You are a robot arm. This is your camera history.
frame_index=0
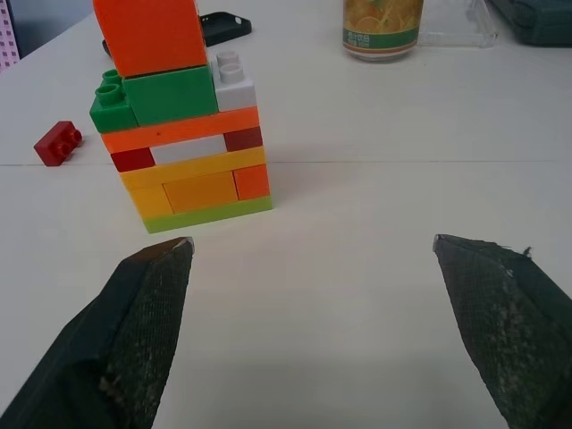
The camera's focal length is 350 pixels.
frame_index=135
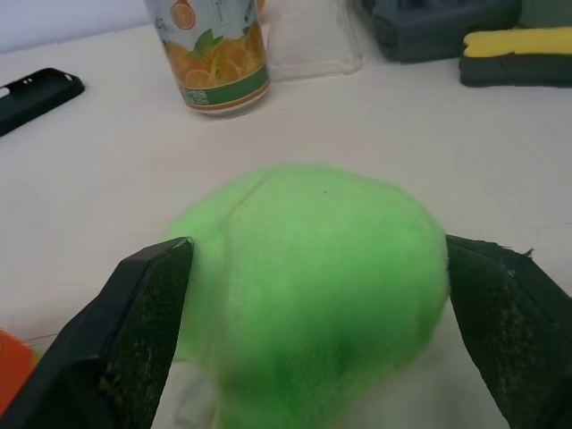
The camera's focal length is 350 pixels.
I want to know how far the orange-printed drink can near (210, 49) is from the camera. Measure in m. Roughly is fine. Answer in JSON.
{"result_m": 0.22}
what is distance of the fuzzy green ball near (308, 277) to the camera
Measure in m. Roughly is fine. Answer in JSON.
{"result_m": 0.08}
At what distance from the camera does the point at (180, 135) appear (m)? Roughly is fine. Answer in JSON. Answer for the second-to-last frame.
{"result_m": 0.16}
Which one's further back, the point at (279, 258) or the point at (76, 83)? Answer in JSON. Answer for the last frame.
{"result": "point at (76, 83)"}
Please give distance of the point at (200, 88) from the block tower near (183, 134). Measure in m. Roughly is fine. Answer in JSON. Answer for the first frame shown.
{"result_m": 0.02}
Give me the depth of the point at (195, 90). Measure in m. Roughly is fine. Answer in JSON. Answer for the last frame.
{"result_m": 0.24}
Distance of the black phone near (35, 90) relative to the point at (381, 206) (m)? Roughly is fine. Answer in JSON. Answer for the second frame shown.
{"result_m": 0.37}
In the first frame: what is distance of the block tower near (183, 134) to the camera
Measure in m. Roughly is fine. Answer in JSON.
{"result_m": 0.16}
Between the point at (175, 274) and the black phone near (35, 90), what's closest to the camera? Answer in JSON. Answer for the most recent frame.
{"result": "point at (175, 274)"}
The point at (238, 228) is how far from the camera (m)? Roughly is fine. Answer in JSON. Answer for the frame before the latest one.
{"result_m": 0.19}
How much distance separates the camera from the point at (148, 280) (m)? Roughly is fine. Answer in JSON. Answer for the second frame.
{"result_m": 0.07}
